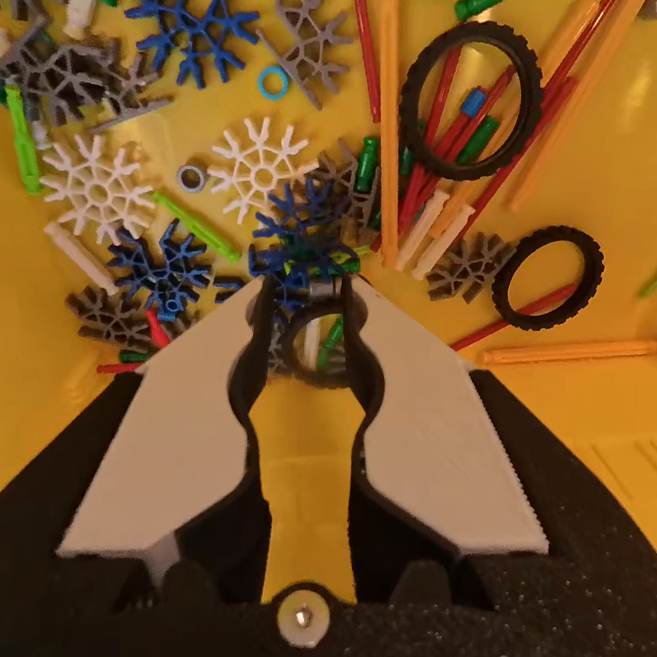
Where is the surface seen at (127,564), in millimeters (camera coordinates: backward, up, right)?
(-60, -32, -27)

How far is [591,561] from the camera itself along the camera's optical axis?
63 millimetres

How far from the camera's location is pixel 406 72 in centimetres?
14.8

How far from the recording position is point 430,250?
0.575ft

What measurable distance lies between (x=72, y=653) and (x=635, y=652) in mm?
64

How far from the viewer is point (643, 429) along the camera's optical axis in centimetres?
18.5

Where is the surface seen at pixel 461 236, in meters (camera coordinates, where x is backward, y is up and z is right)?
(-0.178, 0.035, 0.051)

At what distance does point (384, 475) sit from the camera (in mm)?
74

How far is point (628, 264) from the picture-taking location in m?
0.194

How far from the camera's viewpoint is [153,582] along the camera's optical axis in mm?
62

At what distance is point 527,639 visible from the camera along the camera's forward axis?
5.1 centimetres

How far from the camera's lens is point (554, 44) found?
0.146 m

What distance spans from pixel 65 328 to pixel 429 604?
0.170 meters

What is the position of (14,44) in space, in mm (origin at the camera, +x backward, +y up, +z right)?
(-125, 79, -88)
